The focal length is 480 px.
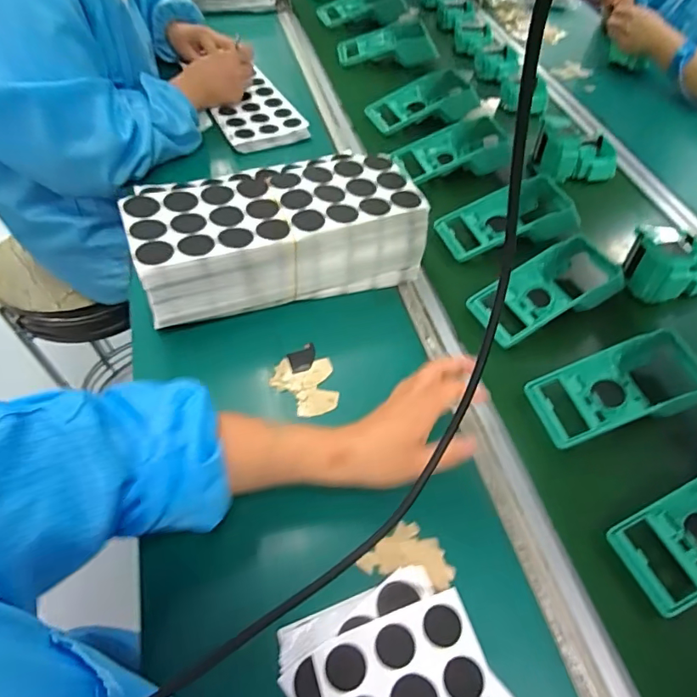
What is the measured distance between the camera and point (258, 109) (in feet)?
2.778

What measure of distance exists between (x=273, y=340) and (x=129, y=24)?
500mm

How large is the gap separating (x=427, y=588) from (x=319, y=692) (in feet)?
0.341

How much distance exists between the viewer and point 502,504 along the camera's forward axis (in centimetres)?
41.6

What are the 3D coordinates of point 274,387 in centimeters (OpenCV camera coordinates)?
(-7.3, 4.3, 50.9)

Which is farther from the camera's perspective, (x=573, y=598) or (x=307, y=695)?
(x=573, y=598)

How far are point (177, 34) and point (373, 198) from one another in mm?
605

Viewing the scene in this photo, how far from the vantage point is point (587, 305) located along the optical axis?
1.804ft

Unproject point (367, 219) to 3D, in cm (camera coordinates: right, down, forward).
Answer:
(2.4, -13.5, 53.1)

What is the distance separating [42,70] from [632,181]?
81.2cm

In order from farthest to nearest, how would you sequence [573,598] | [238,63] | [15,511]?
[238,63]
[573,598]
[15,511]

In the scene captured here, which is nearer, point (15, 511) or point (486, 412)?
point (15, 511)

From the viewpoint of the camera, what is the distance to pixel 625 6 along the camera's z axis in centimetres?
92.9

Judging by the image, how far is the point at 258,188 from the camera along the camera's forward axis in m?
0.566

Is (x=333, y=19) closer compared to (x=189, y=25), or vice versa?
(x=189, y=25)

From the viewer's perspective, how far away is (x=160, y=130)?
73.7cm

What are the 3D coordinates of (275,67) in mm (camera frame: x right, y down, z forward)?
(-137, -558, 1054)

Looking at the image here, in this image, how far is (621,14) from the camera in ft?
3.034

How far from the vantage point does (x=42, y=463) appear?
11.42 inches

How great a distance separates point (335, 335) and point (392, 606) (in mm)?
301

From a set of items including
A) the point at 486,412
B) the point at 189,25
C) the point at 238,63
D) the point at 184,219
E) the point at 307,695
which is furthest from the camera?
the point at 189,25

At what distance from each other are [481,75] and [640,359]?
72.0 cm

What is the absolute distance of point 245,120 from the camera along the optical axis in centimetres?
81.8
